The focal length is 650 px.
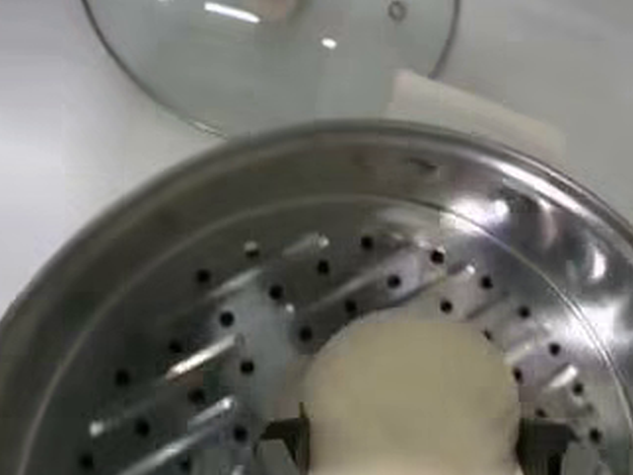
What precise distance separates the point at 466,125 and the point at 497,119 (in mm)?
16

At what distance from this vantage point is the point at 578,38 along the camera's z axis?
0.527 metres

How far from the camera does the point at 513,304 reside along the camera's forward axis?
1.001 feet

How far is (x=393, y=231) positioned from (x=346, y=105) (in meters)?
0.194

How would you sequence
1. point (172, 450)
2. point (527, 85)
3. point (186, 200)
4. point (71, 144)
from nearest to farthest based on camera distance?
point (186, 200), point (172, 450), point (71, 144), point (527, 85)

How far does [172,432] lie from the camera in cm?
27.4

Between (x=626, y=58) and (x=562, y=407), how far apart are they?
359mm

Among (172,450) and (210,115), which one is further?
(210,115)

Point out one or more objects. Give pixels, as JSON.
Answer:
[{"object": "steamed baozi", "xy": [411, 407]}]

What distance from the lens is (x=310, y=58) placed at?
48.4 cm

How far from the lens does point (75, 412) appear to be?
27.0 centimetres

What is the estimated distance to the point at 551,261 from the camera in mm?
290

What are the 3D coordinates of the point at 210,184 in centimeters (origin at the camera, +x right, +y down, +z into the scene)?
(-3.8, -1.9, 23.9)

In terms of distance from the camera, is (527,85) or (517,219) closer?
(517,219)

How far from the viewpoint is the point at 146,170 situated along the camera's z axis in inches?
17.95

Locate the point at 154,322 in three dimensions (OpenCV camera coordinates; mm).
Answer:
(-69, 37, 286)

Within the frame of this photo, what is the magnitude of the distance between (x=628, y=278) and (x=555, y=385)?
71 millimetres

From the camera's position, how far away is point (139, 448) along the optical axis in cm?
27.2
